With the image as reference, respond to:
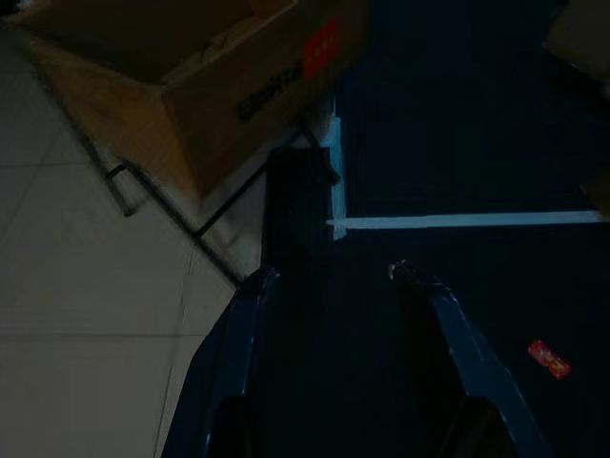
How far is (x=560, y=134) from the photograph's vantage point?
42.13 inches

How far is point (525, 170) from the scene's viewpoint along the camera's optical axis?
100.4cm

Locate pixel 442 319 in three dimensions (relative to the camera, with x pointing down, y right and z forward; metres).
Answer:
(0.018, 0.026, 0.076)

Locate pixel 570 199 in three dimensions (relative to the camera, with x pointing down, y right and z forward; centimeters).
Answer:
(-6.7, 63.2, 94.3)

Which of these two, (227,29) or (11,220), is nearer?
(227,29)

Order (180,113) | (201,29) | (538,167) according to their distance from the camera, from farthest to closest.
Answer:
(538,167)
(201,29)
(180,113)

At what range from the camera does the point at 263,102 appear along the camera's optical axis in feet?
1.782

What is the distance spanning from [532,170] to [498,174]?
8.9 centimetres

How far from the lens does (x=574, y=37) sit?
1.113m

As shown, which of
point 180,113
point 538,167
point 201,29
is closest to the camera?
point 180,113

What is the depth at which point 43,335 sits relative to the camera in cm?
87.5

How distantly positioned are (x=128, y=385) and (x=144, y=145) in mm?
542

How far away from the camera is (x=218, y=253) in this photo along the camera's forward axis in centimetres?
94.1

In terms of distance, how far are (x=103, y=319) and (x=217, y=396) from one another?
3.125ft

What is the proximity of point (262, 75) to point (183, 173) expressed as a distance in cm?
16.4

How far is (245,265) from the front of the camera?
0.916 metres

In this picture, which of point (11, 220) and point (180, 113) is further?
point (11, 220)

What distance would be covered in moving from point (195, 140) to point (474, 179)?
0.772 m

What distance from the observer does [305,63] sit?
0.581m

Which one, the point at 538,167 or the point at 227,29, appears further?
the point at 538,167

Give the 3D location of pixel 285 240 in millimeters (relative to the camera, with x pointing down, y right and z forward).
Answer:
(32, -58, 943)

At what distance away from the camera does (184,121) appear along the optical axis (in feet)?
1.435

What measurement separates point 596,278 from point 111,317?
3.487 feet
